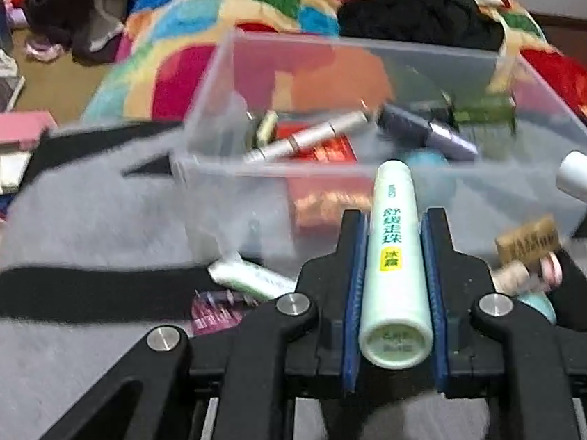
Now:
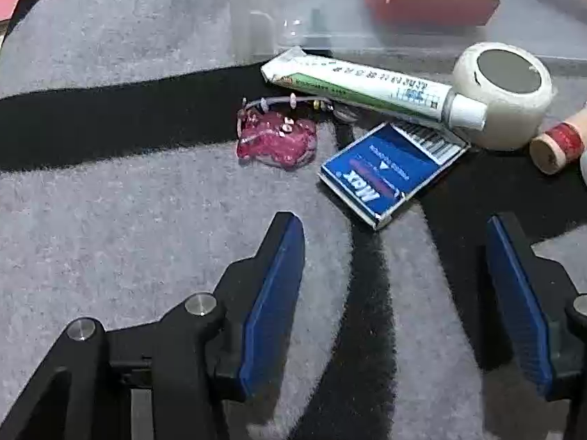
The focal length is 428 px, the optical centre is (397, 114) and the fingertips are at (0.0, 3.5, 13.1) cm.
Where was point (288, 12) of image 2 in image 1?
[231, 224]
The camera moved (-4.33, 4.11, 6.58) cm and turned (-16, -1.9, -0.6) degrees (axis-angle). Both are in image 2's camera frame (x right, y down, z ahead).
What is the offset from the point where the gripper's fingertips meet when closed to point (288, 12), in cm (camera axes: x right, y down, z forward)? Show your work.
Match in image 1: (231, 224)
Lens distortion: too large to triangulate
Depth: about 16.0 cm
Right of the camera: about -4.2 cm
Down from the camera: about -4.0 cm
From the fingertips = (right, down, depth) - fingertips = (-4.2, -4.0, 16.0) - (0.0, 3.5, 13.1) = (-4.2, -7.5, 2.9) cm
Would closing now pinch that exact spot? no
